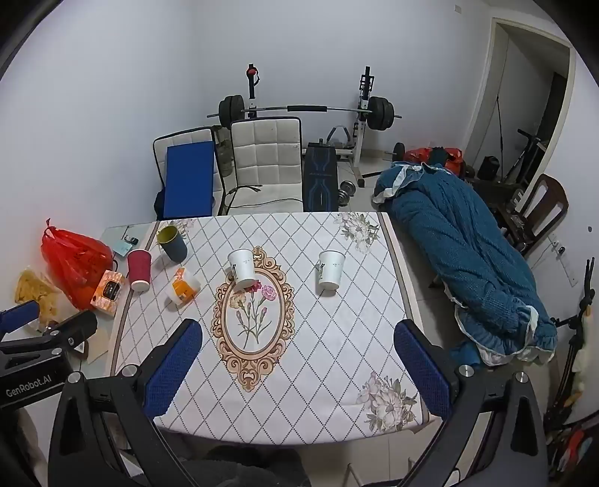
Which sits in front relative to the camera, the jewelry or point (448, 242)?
I'd need a view that shows the jewelry, and this one doesn't.

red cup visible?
Yes.

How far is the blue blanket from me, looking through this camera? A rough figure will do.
1.1 meters.

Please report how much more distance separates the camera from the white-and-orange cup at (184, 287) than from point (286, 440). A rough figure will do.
0.2 meters.

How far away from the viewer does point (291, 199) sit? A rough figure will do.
1.4 meters.

